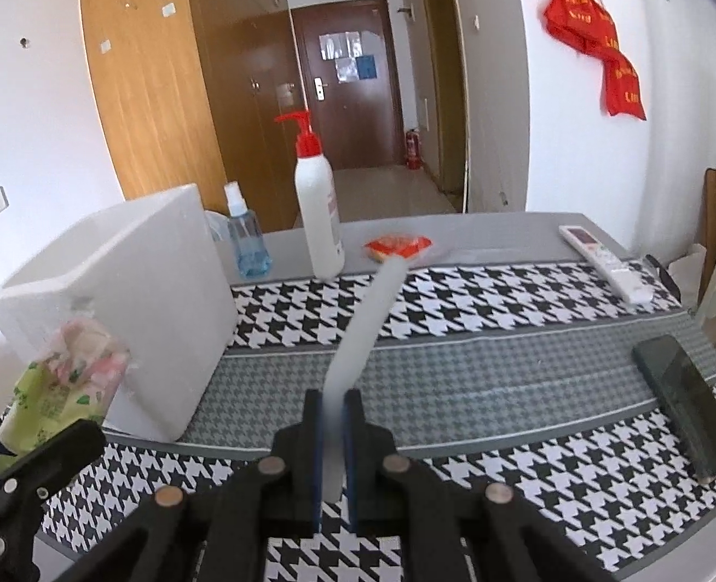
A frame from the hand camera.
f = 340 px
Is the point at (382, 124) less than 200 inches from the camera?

yes

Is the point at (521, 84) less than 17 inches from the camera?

no

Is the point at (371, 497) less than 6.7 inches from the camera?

yes

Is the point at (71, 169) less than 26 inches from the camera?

no

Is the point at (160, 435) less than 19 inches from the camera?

yes

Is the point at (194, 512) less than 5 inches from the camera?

yes

